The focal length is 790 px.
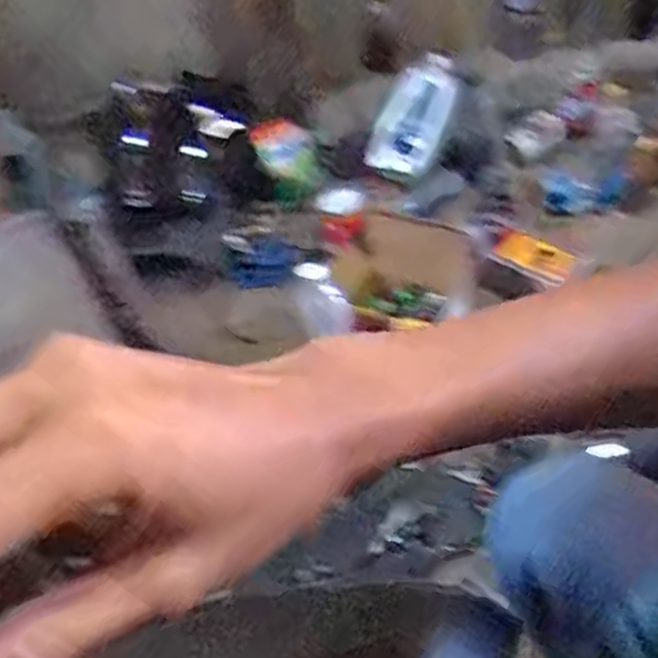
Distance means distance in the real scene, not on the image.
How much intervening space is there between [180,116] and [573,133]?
0.727 metres

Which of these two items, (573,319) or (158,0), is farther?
(158,0)

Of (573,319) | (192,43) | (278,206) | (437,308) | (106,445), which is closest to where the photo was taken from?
(106,445)

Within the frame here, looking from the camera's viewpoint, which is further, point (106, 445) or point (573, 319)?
point (573, 319)

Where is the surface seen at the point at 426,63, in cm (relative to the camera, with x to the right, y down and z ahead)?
(19.4, -50.9, 158.4)

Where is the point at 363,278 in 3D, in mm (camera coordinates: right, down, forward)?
(60, -80, 1324)

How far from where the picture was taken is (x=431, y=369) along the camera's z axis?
29.0cm

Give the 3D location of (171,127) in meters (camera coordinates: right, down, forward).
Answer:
(-0.279, -0.358, 1.522)

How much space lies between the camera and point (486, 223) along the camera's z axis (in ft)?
4.270

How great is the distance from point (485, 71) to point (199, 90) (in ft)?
1.921

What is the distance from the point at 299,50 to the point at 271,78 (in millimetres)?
109

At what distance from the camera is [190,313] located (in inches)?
51.19

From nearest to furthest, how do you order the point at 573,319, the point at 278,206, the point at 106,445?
the point at 106,445
the point at 573,319
the point at 278,206

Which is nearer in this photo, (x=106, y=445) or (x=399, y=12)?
(x=106, y=445)

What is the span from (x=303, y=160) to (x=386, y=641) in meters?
1.147

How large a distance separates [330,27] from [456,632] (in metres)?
1.413

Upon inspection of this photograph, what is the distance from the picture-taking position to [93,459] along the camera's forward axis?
0.197 meters

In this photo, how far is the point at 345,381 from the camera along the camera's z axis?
0.274 m

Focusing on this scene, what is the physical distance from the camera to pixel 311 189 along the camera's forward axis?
1.500 meters

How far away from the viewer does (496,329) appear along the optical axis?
0.314 meters

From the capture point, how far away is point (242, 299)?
4.290 ft

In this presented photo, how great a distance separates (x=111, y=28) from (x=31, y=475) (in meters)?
1.687

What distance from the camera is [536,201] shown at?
130.2cm
